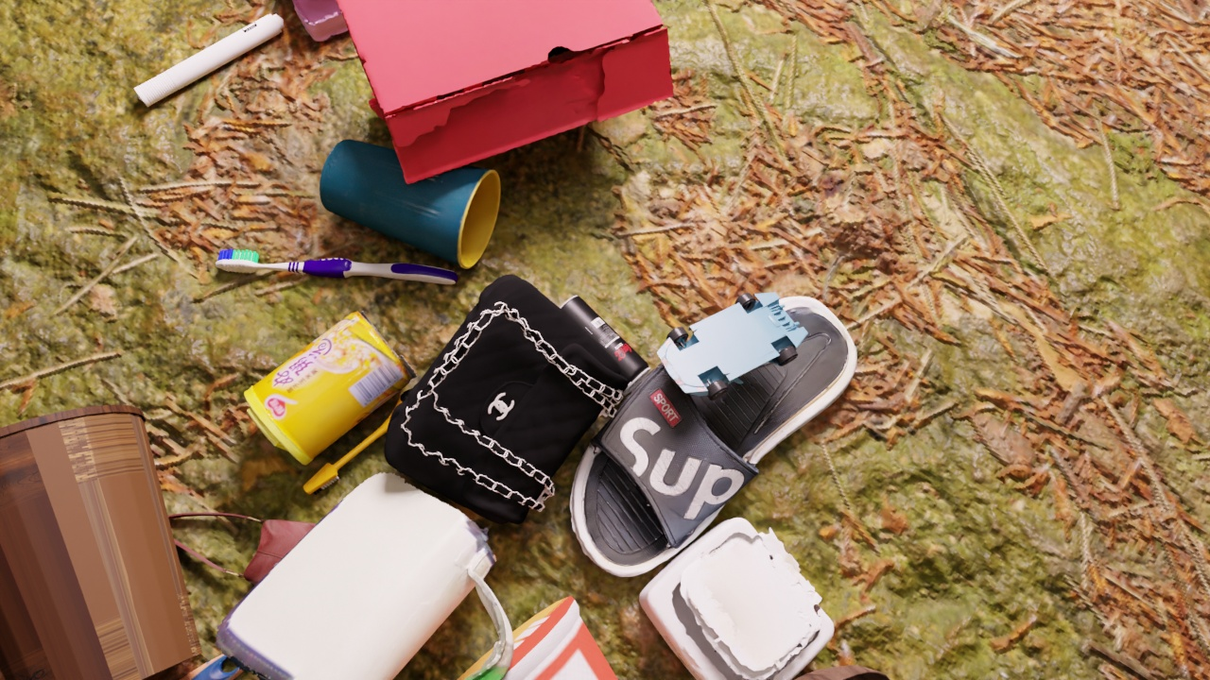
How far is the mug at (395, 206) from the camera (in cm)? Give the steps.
Edge pixels: (319, 184), (496, 222)
True span ≈ 13.9 cm
Apparent span = √((496 - 319)² + (222 - 184)²) = 181 px
Focal length ≈ 870 px
Depth = focal length · true span / apparent span = 870 · 13.9 / 181 = 66.8 cm
